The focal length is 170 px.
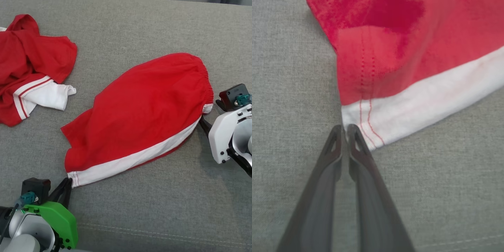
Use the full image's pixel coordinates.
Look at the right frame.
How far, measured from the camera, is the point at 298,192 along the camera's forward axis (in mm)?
93

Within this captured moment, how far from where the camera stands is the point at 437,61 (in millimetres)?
131

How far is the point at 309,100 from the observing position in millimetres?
104

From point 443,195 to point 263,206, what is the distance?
11.1 cm

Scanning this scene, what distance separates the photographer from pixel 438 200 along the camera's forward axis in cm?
12.0

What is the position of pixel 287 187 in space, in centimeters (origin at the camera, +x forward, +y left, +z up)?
(9.2, 5.2, -3.6)

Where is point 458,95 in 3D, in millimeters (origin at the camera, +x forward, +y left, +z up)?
(133, -55, 21)

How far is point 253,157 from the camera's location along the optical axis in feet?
0.288

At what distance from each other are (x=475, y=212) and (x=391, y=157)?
0.224 ft

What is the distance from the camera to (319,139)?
0.101m

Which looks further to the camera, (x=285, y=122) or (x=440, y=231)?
(x=440, y=231)

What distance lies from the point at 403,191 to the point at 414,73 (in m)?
0.077

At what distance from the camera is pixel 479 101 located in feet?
0.465

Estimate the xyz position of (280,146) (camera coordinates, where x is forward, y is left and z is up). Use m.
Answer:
(0.093, 0.058, -0.013)

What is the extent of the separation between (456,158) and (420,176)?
29 millimetres

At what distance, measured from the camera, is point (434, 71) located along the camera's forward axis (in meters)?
0.131

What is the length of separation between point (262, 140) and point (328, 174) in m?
0.055

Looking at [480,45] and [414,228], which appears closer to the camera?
[414,228]

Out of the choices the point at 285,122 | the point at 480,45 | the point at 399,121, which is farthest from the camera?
the point at 480,45

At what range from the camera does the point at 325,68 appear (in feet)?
0.369

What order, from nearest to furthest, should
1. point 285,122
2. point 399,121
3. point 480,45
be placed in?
point 285,122
point 399,121
point 480,45

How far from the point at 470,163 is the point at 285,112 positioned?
12.7 centimetres

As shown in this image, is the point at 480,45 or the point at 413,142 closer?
the point at 413,142
